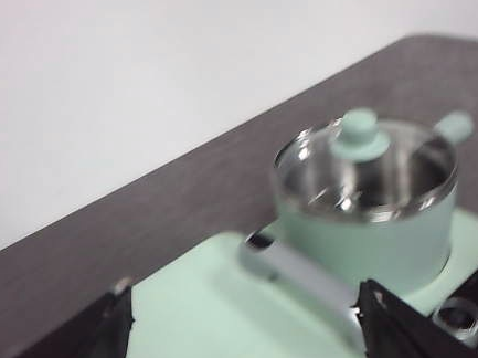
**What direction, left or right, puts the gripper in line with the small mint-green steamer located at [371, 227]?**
My answer: right.

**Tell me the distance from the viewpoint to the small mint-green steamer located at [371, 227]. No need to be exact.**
Looks like 381 millimetres.

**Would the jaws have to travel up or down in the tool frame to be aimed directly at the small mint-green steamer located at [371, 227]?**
It's down in the gripper's frame.

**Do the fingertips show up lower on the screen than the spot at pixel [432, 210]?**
Yes.

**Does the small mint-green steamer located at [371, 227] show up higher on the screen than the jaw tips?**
Yes.

